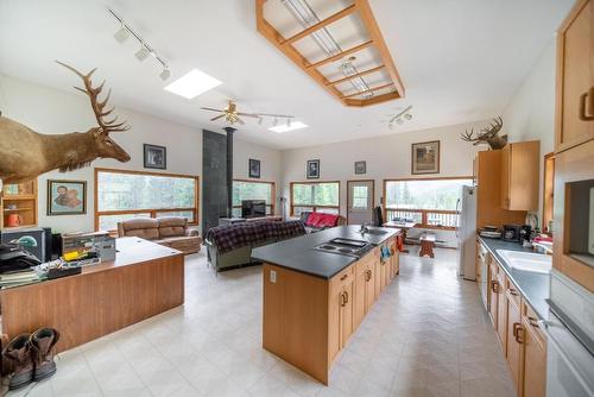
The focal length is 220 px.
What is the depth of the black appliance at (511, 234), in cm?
298.4
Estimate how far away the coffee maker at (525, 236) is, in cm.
277.7
